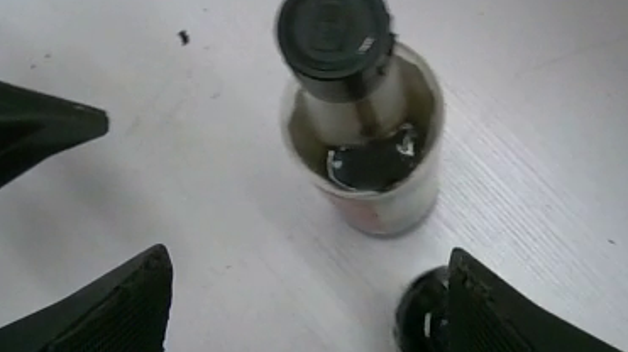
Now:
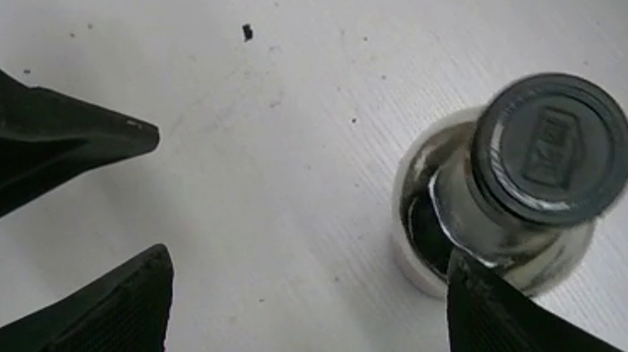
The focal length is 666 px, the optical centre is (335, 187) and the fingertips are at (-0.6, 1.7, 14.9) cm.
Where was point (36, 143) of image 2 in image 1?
out of view
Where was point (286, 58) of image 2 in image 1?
[221, 54]
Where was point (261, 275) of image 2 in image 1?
[225, 244]
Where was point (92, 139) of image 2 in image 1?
[46, 122]
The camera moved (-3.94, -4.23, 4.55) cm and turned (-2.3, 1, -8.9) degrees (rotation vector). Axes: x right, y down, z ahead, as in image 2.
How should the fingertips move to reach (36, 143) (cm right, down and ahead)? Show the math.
In image 1: out of view, so can't triangulate
Depth: about 21.7 cm
Right of the camera = (x - centre x) * depth / focal length = (36 - 335) * 21.7 / 666 = -9.7 cm
Down from the camera = (y - centre y) * depth / focal length = (143 - 187) * 21.7 / 666 = -1.4 cm
From the fingertips = (right, down, depth) - fingertips = (-9.7, -1.4, 21.7) - (-0.6, 1.7, 14.9) = (-9.1, -3.1, 6.8) cm
Would the fingertips close on that exact spot? no
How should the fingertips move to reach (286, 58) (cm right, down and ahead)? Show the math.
In image 1: (221, 54)
Lens distortion: small
Corrected for the turn = (221, 54) rotated by (2.3, -1, 8.9) degrees = (232, 8)
Disparity in x = 232 - 286 = -54 px
Pixels from centre = 232 - 335 = -103 px
Depth = (focal length * move right - pixels from centre * move ahead) / disparity = (666 * (-3.94) - (-103) * 4.55) / (-54) = (-2624.04 - (-468.65)) / (-54) = -2155.39 / (-54) = 39.9 cm
Right of the camera = (x - centre x) * depth / focal length = (286 - 335) * 39.9 / 666 = -2.9 cm
Down from the camera = (y - centre y) * depth / focal length = (58 - 187) * 39.9 / 666 = -7.7 cm
From the fingertips = (right, down, depth) - fingertips = (-2.9, -7.7, 39.9) - (-0.6, 1.7, 14.9) = (-2.3, -9.4, 25.0) cm
Would the fingertips close on that exact spot? no
